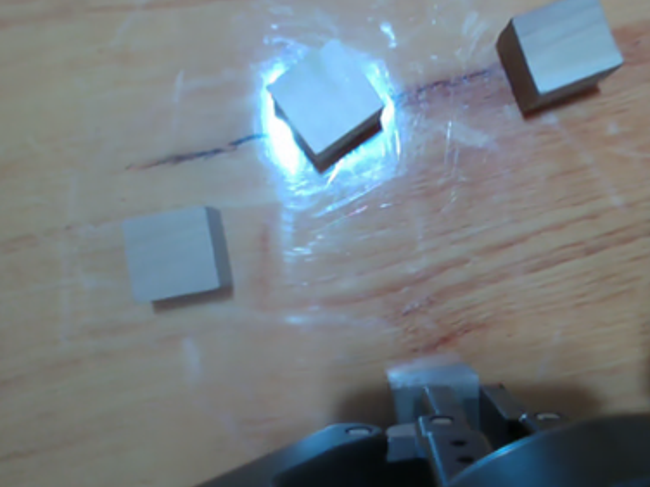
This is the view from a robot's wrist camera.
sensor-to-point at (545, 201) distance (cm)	29.1
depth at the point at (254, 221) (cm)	29.5
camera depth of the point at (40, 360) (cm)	29.6
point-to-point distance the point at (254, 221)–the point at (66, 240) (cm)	7.1
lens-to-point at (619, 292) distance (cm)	29.0
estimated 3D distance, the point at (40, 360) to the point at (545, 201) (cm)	19.8
